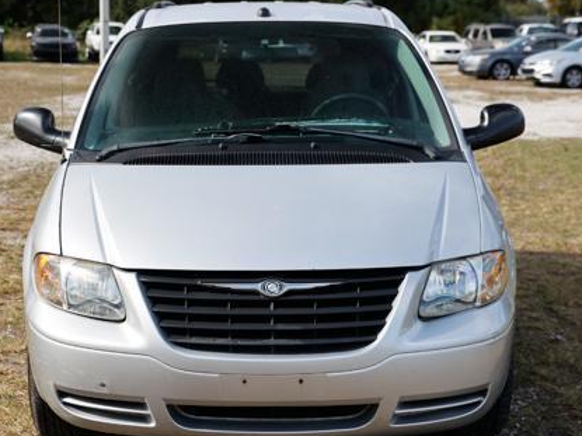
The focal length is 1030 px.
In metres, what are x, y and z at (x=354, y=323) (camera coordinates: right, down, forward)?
(0.21, 0.35, 3.39)

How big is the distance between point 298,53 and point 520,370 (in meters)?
1.90

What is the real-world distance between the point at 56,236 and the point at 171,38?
5.46 ft

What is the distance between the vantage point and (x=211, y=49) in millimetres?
4973

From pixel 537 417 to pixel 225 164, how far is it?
1766 mm

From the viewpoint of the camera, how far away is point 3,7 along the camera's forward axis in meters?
56.9

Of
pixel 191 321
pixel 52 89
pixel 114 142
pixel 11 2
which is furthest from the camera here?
pixel 11 2

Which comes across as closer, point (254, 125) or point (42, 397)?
point (42, 397)

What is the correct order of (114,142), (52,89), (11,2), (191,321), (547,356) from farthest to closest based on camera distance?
(11,2) > (52,89) > (547,356) > (114,142) > (191,321)

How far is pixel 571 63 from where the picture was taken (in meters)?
26.6

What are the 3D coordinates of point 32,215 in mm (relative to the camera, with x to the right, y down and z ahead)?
(-2245, -25, 8830)

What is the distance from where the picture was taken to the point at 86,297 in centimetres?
350

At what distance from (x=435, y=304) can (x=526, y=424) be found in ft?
3.90

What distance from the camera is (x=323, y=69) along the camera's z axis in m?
4.98

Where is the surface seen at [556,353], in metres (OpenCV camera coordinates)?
(1.36, 0.70, 5.35)

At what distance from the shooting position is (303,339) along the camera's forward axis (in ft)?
11.1

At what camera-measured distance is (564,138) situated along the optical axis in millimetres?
15024

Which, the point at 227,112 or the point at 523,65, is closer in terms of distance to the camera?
the point at 227,112

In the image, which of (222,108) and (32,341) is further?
(222,108)

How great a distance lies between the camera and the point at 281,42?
16.5ft

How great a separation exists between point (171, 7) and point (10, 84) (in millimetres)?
22202

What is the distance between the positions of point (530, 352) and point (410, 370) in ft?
7.10

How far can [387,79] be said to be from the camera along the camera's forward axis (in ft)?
16.1
